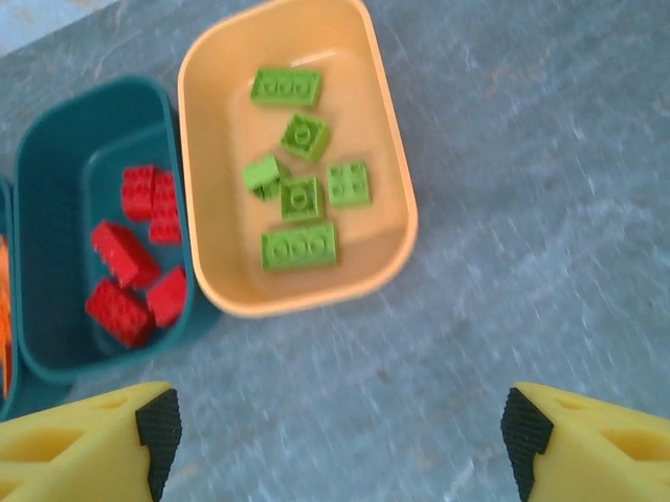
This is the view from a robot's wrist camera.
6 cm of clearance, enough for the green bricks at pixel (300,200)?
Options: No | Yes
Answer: Yes
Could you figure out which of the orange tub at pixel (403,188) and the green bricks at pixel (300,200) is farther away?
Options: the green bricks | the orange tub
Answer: the green bricks
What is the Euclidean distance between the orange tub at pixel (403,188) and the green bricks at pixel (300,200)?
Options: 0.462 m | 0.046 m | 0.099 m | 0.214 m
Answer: 0.099 m
